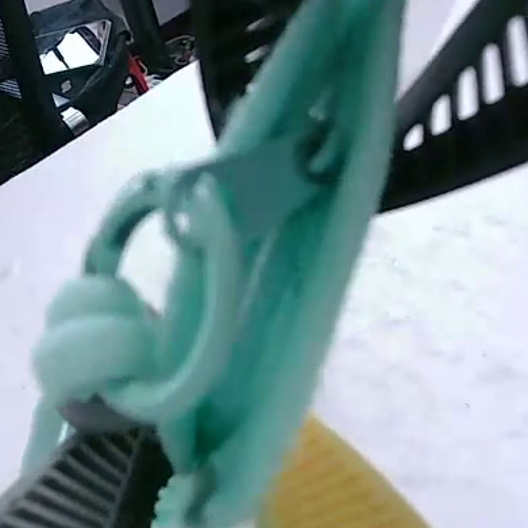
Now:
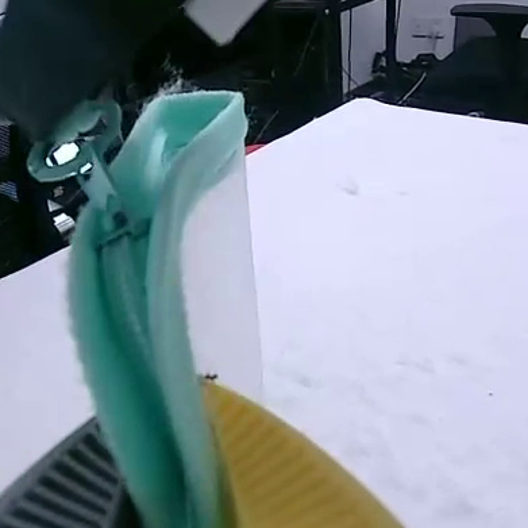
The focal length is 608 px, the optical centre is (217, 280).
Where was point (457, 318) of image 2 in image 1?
[514, 201]
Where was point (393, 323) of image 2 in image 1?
[444, 212]
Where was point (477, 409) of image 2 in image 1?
out of view
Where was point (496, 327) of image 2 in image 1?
out of view
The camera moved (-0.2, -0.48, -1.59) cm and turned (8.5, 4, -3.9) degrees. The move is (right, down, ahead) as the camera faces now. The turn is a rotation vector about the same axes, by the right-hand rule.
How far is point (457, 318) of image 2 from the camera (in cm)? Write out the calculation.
In image 1: (514, 201)
Lens distortion: small
Without the rotation = (514, 201) rotated by (-8.5, -4, 3.9) degrees = (463, 311)
Parallax in y = 311 - 318 = -7 px, too small to triangulate
Estimated depth: about 43.3 cm
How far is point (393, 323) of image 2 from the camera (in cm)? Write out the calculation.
In image 1: (444, 212)
Lens distortion: small
Without the rotation = (444, 212) rotated by (-8.5, -4, 3.9) degrees = (397, 317)
Parallax in y = 317 - 323 = -6 px, too small to triangulate
Estimated depth: about 44.2 cm
